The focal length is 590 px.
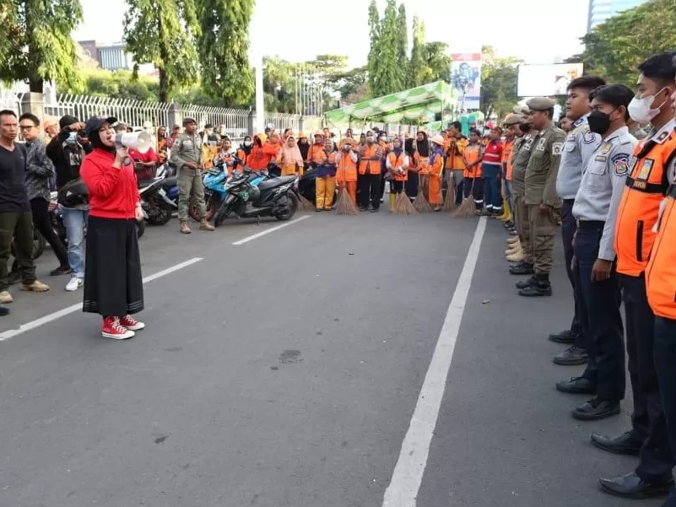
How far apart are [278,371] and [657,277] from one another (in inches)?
100

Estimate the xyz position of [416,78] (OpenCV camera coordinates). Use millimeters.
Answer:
(7160, -16007, 54401)

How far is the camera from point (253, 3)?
1960 cm

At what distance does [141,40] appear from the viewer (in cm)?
1692

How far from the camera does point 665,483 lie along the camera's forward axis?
9.03 ft

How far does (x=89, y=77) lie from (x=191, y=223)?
46825 millimetres

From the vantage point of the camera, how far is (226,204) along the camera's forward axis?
417 inches

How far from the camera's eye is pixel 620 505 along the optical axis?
2691mm

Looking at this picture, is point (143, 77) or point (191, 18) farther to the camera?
point (143, 77)

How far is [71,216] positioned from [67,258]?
2.76 ft

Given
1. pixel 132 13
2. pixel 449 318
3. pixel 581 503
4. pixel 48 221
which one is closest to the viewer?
pixel 581 503

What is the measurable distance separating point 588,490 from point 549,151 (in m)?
3.75

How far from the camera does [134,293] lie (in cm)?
478

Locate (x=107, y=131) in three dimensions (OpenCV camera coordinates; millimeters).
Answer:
(-1775, -943, 4484)

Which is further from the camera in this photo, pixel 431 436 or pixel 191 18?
pixel 191 18

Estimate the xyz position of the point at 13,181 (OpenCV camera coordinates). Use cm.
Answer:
(-318, -70, 568)

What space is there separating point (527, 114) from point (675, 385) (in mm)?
5621

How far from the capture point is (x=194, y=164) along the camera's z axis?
32.6 ft

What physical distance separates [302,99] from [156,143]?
44.9 metres

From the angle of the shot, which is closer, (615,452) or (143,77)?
(615,452)

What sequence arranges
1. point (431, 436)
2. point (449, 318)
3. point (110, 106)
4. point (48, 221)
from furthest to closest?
point (110, 106), point (48, 221), point (449, 318), point (431, 436)

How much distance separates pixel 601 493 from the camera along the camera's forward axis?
277 cm

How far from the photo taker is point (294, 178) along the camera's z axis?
11.7m
